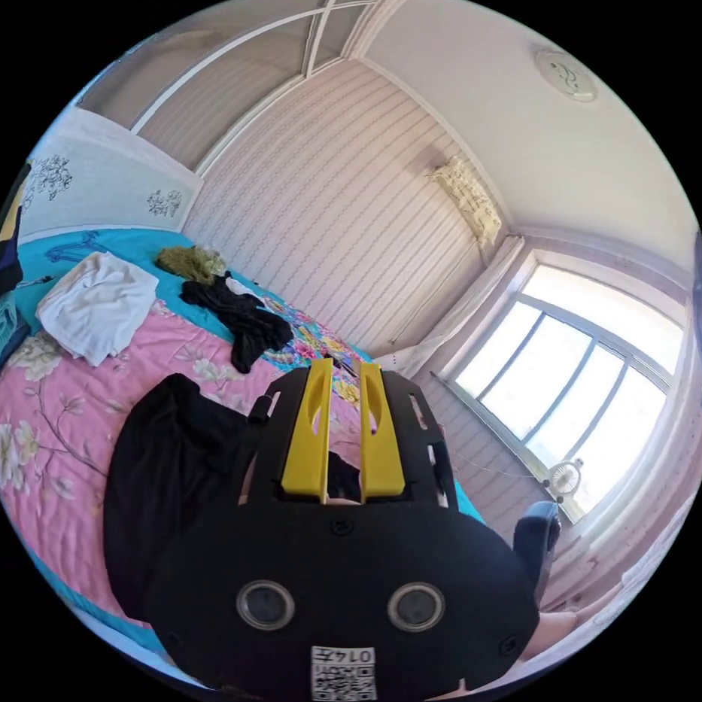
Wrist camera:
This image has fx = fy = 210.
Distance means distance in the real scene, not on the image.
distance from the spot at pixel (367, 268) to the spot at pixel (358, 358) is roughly 0.9 m
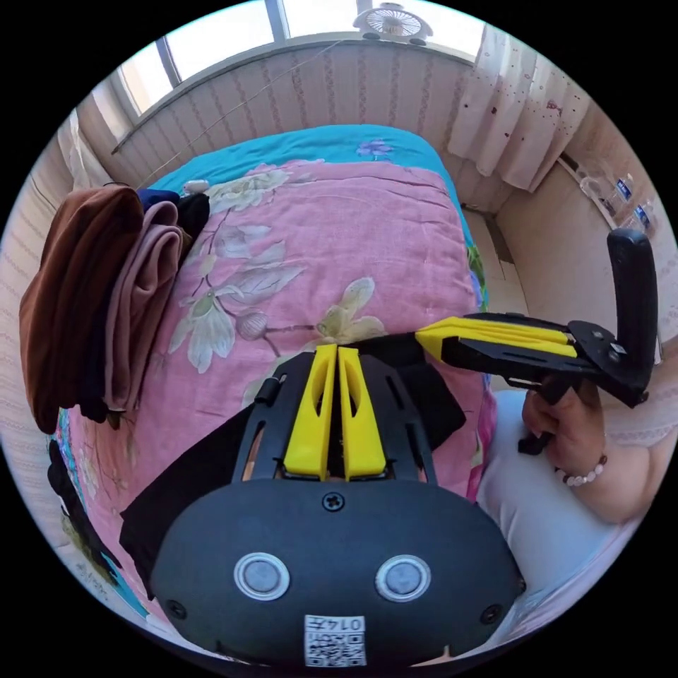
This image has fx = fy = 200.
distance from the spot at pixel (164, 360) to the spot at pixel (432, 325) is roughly 0.3 m
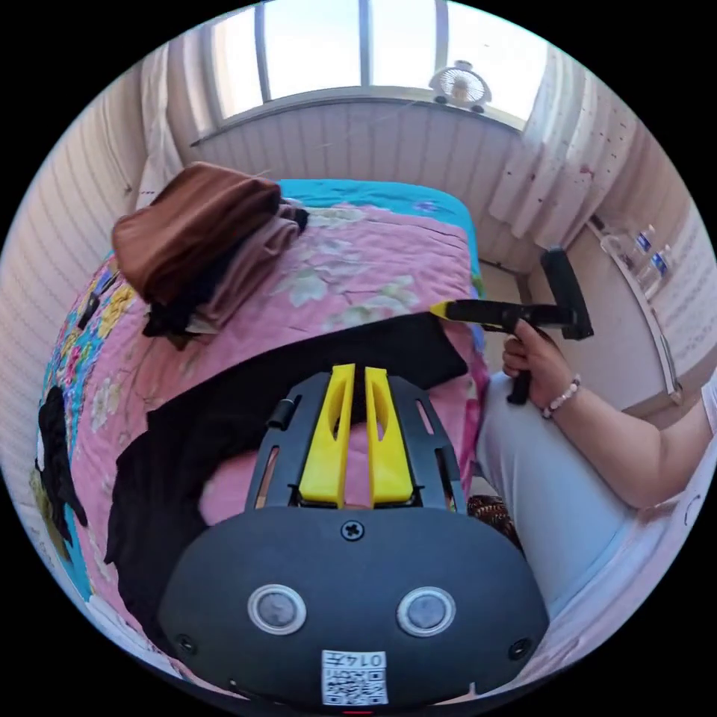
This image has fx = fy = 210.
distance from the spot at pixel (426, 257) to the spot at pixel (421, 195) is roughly 0.3 m
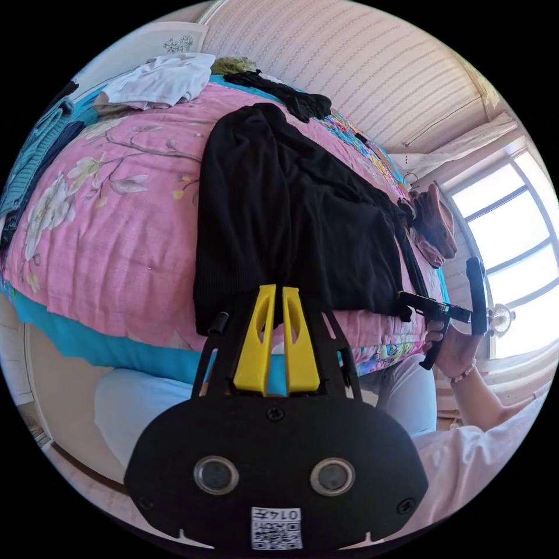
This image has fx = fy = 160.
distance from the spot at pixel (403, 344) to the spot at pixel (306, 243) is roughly 0.4 m
